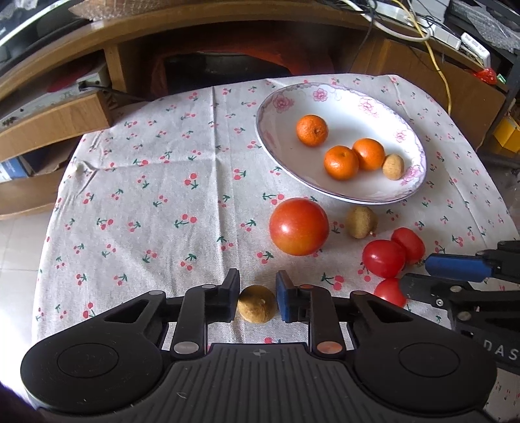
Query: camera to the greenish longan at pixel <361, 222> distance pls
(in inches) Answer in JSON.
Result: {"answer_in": 7.1}
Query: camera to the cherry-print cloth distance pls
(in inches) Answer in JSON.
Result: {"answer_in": 8.4}
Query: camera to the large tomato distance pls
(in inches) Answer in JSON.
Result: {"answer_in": 6.4}
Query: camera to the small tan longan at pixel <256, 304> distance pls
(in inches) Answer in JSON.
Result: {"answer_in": 5.5}
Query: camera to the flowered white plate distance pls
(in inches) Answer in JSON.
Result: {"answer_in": 9.3}
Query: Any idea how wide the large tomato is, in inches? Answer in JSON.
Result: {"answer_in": 1.7}
